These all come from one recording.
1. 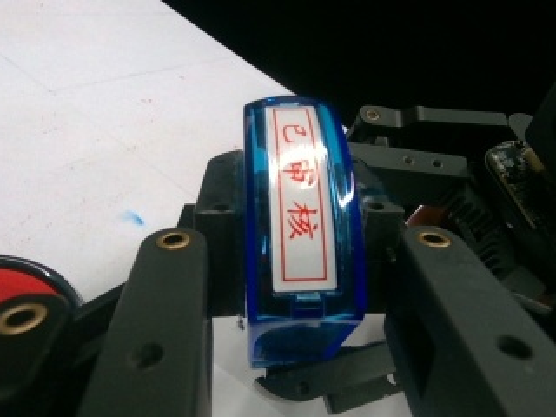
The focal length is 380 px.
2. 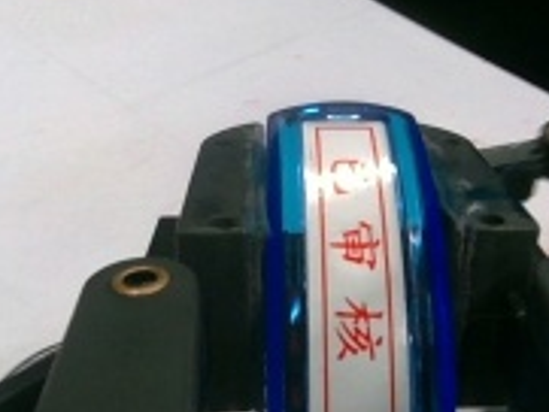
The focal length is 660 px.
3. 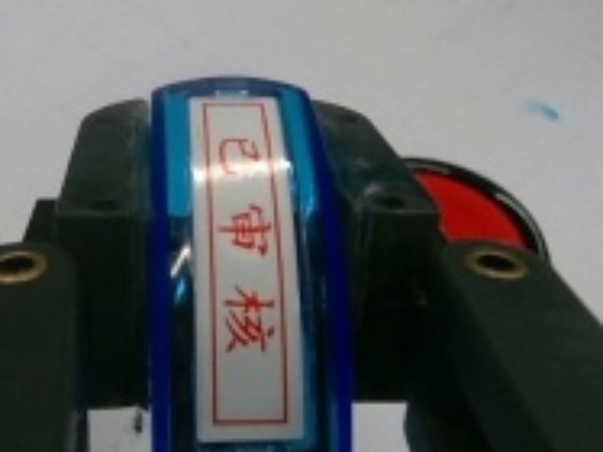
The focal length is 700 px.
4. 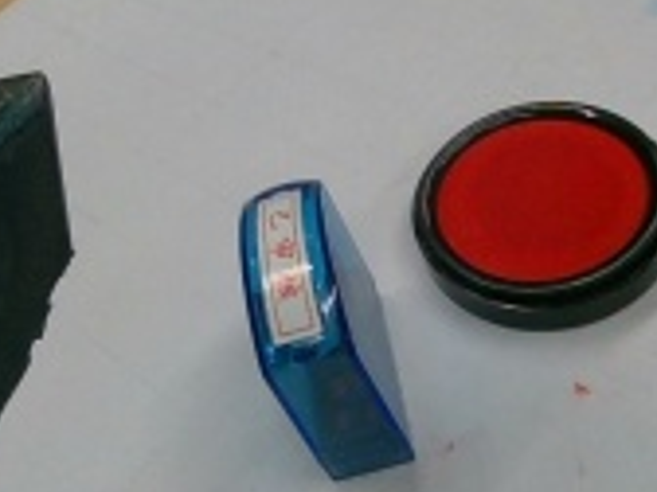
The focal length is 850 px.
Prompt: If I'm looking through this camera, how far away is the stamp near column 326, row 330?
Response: About 168mm.

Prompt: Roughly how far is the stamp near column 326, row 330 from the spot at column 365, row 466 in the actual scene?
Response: About 53mm.

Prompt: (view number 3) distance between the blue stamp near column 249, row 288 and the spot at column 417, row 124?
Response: About 188mm.

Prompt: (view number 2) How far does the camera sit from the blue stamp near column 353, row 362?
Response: About 86mm.

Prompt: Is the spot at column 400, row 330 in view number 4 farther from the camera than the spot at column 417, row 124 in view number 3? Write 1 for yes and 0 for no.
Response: 0

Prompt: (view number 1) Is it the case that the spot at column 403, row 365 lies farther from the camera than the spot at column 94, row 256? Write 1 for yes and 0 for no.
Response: 0

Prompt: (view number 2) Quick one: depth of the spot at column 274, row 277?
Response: About 87mm.

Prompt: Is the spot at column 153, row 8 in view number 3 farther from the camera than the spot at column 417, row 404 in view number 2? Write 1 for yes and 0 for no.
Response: 1

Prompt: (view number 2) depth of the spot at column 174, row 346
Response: About 67mm.

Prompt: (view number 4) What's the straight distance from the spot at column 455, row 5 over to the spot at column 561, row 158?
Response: About 94mm.

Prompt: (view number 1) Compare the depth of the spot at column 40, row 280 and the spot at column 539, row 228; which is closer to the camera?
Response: The spot at column 539, row 228.

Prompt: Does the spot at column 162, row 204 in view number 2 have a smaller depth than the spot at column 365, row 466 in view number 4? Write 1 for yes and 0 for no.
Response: 0

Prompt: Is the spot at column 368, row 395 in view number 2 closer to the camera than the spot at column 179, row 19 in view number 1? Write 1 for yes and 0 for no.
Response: 1

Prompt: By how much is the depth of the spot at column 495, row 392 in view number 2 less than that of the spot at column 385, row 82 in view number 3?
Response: 185mm.

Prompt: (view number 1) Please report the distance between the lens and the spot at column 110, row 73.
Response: About 307mm.

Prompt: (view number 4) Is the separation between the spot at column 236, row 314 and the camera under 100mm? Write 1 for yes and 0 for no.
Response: 0

